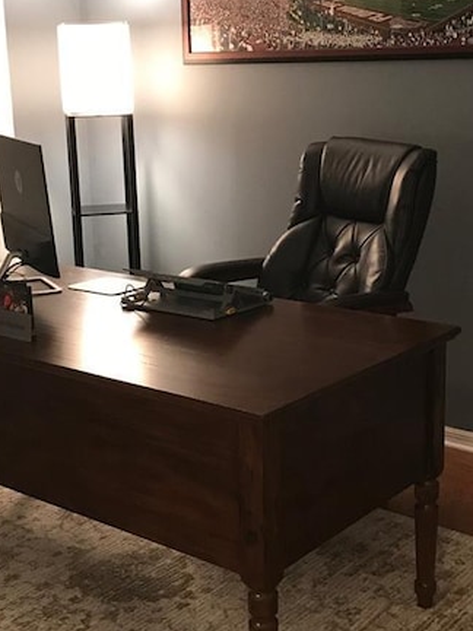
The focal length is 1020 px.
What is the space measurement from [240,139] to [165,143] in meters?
0.41

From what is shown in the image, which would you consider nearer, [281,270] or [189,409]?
[189,409]

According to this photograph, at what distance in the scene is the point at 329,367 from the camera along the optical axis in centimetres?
215

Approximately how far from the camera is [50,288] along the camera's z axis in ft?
9.74

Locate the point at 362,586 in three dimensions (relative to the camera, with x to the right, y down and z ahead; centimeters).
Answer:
(33, 71, 271)

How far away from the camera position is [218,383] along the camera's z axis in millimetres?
2065

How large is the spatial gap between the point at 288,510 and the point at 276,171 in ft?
7.01

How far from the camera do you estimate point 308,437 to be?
2.07m

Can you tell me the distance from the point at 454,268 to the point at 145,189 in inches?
59.1

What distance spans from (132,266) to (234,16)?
1.10 m

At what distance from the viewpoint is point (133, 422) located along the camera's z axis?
7.11ft

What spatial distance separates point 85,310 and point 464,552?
1246 millimetres

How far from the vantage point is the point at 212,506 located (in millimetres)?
2056

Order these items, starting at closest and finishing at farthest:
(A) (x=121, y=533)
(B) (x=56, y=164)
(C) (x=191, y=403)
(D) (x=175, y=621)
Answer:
(C) (x=191, y=403) < (D) (x=175, y=621) < (A) (x=121, y=533) < (B) (x=56, y=164)

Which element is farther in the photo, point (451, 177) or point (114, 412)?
point (451, 177)

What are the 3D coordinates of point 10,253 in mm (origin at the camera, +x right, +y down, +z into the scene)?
(-648, -179, 2941)

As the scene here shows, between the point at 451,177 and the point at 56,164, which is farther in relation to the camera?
the point at 56,164

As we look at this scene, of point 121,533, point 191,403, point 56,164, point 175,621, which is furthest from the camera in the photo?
point 56,164

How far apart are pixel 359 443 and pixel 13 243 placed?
1217 mm

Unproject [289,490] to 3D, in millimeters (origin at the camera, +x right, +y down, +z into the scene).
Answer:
(105, 345, 2031)

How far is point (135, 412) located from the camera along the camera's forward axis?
2.16 metres

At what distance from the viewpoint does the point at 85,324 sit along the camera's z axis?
2.56m

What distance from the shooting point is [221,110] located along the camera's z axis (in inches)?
160
